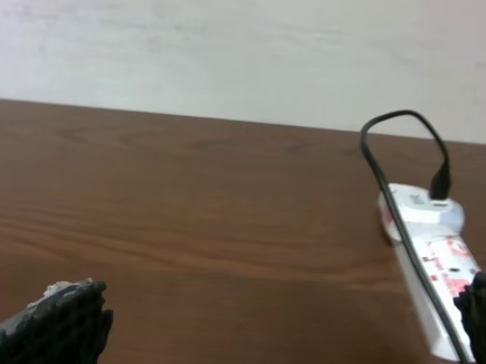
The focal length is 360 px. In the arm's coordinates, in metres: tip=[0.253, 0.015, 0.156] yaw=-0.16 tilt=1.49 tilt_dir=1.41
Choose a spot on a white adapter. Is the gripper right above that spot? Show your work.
White adapter: at (434, 219)
Going straight down, the gripper lands: below the image
Error right in the image ≈ 0.163 m
Error up in the image ≈ 0.230 m
Image right, in the arm's axes = (cos(yaw), sin(yaw)) = (cos(-0.16), sin(-0.16)) = (0.987, -0.159)
Image up, in the arm's axes = (-sin(yaw), cos(yaw)) = (0.159, 0.987)
Move = error right × image right + error up × image up = 0.163 × (0.987, -0.159) + 0.230 × (0.159, 0.987) = (0.197, 0.201) m
Target = tip + move = (0.253, 0.015) + (0.197, 0.201) = (0.450, 0.216) m
Length of the move = √(0.197² + 0.201²) = 0.281 m
Lined up (within 0.02 m)? 0.281 ≥ 0.02, so no
